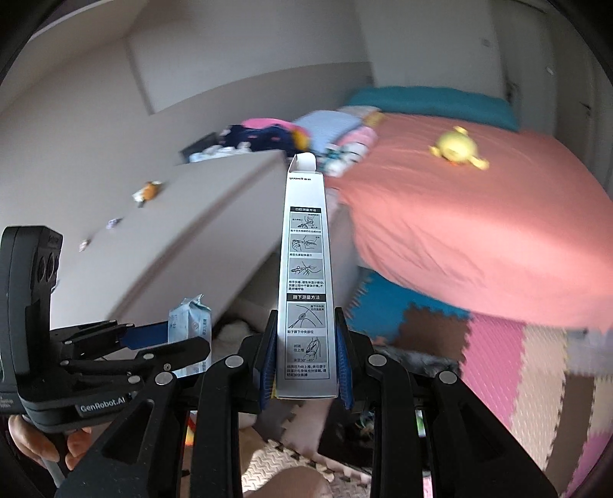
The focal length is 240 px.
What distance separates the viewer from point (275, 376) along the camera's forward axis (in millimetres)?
93

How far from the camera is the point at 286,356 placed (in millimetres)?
97

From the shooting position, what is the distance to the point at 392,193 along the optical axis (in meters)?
0.714

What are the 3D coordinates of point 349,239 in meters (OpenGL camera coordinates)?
(0.160, 0.069, -0.840)

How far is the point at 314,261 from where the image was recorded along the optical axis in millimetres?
120

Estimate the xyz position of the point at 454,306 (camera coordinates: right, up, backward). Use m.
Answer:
(0.589, -0.190, -0.782)

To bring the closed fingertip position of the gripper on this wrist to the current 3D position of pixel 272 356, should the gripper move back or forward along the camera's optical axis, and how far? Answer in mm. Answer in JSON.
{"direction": "back", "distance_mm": 39}

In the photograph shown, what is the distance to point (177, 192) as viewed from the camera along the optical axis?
17.43 inches

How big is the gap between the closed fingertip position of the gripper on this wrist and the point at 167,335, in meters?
0.126

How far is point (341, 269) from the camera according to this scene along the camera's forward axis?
831mm

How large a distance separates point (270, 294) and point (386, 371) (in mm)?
533

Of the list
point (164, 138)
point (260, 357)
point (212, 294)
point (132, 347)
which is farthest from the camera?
point (164, 138)

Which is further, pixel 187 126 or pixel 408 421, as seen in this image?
pixel 187 126

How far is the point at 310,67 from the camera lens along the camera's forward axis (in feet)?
3.664

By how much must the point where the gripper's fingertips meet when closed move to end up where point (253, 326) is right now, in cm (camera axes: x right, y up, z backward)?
(-17.5, -19.2, -62.3)

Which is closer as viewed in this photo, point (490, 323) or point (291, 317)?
point (291, 317)

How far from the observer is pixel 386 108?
1.402 meters

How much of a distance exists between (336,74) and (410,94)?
57.4 cm

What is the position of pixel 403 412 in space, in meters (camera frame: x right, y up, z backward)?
(0.027, -0.043, -0.051)

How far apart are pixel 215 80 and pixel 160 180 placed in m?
0.484

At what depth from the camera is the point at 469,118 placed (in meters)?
1.121

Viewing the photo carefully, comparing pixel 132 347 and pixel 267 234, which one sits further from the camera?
pixel 267 234

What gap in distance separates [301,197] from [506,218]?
734mm

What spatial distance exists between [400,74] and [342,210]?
7.565 ft

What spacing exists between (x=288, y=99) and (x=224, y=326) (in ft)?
3.750

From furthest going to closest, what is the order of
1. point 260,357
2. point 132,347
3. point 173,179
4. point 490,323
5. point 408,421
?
point 490,323
point 173,179
point 132,347
point 260,357
point 408,421

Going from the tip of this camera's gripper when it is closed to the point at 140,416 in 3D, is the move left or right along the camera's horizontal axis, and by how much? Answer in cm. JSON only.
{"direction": "left", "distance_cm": 5.2}
